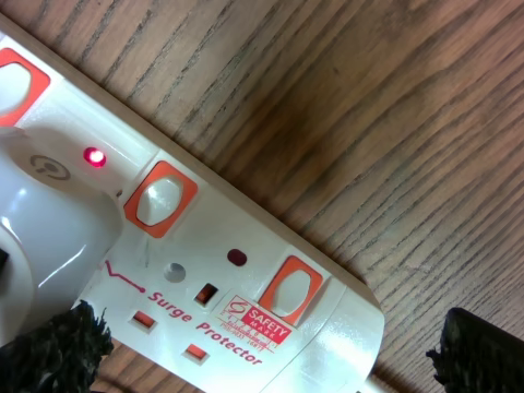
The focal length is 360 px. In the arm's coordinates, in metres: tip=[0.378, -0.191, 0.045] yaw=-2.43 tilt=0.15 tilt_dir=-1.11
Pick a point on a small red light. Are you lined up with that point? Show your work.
Small red light: at (94, 156)
Spot straight below the gripper: (268, 275)
Error right in the picture ≈ -0.055 m
Error up in the picture ≈ 0.039 m
Picture right, in the arm's axes = (cos(yaw), sin(yaw)) = (cos(-2.43), sin(-2.43)) = (-0.757, -0.653)
Picture up, in the arm's axes = (-sin(yaw), cos(yaw)) = (0.653, -0.757)
Move = error right × picture right + error up × picture up = -0.055 × (-0.757, -0.653) + 0.039 × (0.653, -0.757) = (0.067, 0.006) m
Target = tip + move = (0.378, -0.191) + (0.067, 0.006) = (0.445, -0.185) m
Length of the move = √(0.067² + 0.006²) = 0.067 m
Lined up (within 0.02 m)? 0.067 ≥ 0.02, so no
